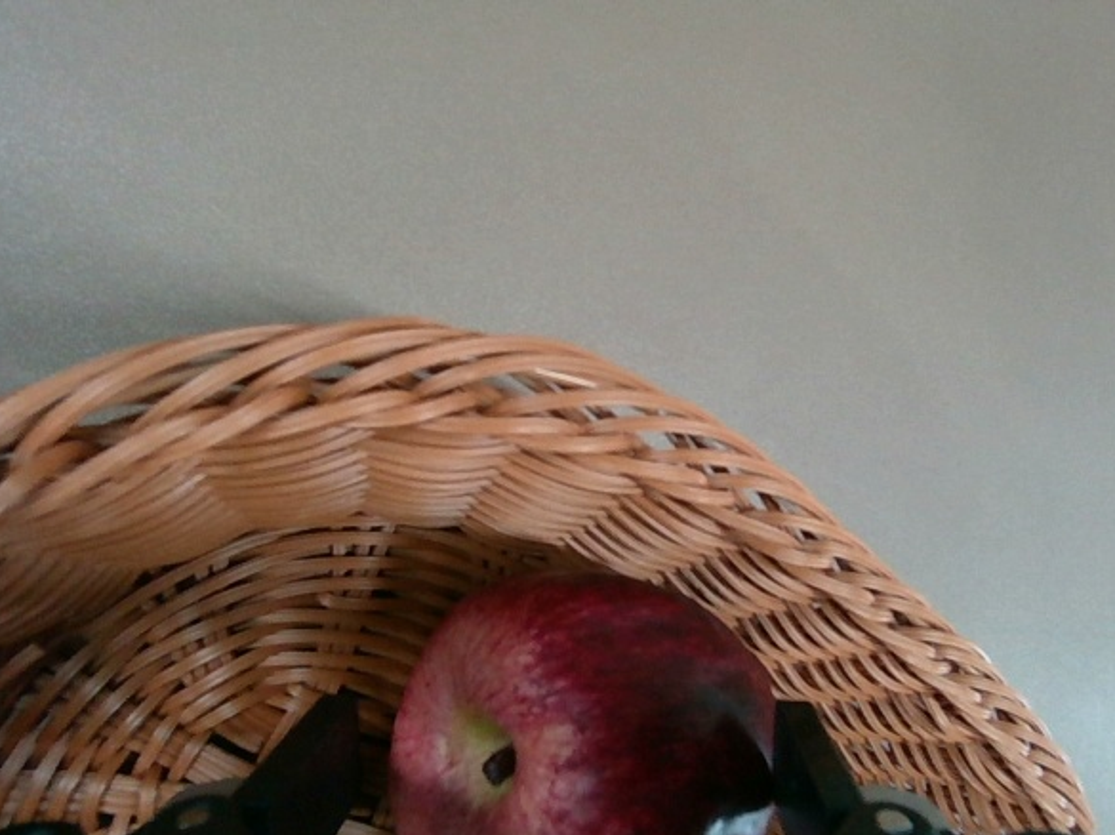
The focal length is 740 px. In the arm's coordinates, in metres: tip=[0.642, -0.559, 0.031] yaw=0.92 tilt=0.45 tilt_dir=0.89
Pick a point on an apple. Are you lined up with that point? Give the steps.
Apple: pixel (580, 753)
Going straight down, the gripper lands at: (563, 745)
Offset right in the image ≈ -0.009 m (measured in the arm's xy plane; from this camera angle, the point appears right of the landing spot)
Offset up in the image ≈ 0.016 m
Image right, in the arm's axes = (cos(yaw), sin(yaw)) = (cos(0.92), sin(0.92)) = (0.606, 0.796)
Image up, in the arm's axes = (-sin(yaw), cos(yaw)) = (-0.796, 0.606)
Move = offset right × image right + offset up × image up = -0.009 × (0.606, 0.796) + 0.016 × (-0.796, 0.606) = (-0.018, 0.003) m
Goal = tip + move = (0.642, -0.559) + (-0.018, 0.003) = (0.624, -0.556) m
Length of the move = √((-0.018)² + 0.003²) = 0.018 m
Lined up (within 0.02 m)? 0.018 < 0.02, so yes
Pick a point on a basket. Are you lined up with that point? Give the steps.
Basket: pixel (246, 515)
Going straight down, the gripper lands at: (563, 745)
Offset right in the image ≈ -0.060 m
Offset up in the image ≈ 0.057 m
Image right, in the arm's axes = (cos(yaw), sin(yaw)) = (cos(0.92), sin(0.92)) = (0.606, 0.796)
Image up, in the arm's axes = (-sin(yaw), cos(yaw)) = (-0.796, 0.606)
Move = offset right × image right + offset up × image up = -0.060 × (0.606, 0.796) + 0.057 × (-0.796, 0.606) = (-0.082, -0.013) m
Goal = tip + move = (0.642, -0.559) + (-0.082, -0.013) = (0.560, -0.572) m
Length of the move = √((-0.082)² + (-0.013)²) = 0.083 m
Lined up (within 0.02 m)? 0.083 ≥ 0.02, so no
